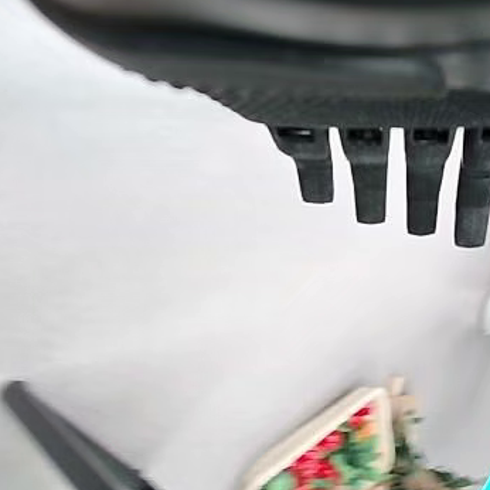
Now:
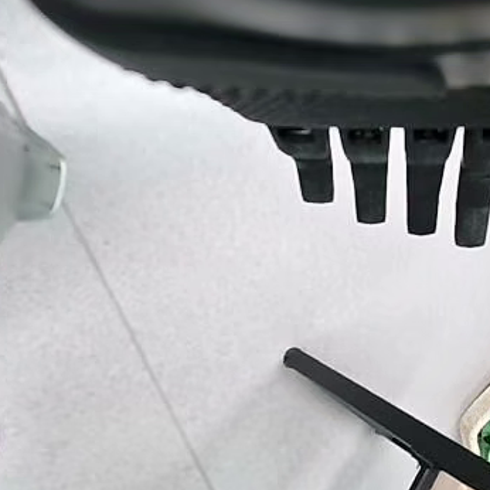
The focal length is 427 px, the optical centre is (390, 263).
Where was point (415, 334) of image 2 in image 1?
[200, 378]
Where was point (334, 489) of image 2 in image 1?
out of view
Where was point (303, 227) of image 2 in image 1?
[60, 248]
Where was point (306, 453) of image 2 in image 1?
out of view
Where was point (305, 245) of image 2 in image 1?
[58, 268]
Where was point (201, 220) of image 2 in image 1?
out of view
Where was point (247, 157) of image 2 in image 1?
out of view
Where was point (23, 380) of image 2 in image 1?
out of view
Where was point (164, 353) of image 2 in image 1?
out of view
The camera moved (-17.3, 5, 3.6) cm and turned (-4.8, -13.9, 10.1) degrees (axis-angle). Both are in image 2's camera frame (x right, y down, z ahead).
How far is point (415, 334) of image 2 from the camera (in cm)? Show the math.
Same point in image 1: (200, 378)
Lens distortion: small
Corrected for the turn = (200, 378) rotated by (4.8, 13.9, -10.1) degrees = (334, 354)
Shift in x = 334 − 415 = -81 px
Pixels from centre = 334 − 390 = -56 px
Depth = (focal length × move right − pixels from centre × move ahead) ÷ shift = (427 × (-17.3) − (-56) × 3.6) ÷ (-81) = (-7387.1 − (-201.6)) ÷ (-81) = -7185.5 ÷ (-81) = 88.7 cm
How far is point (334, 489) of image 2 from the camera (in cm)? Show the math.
Same point in image 1: out of view, so can't triangulate
Estimated depth ≈ 78.3 cm
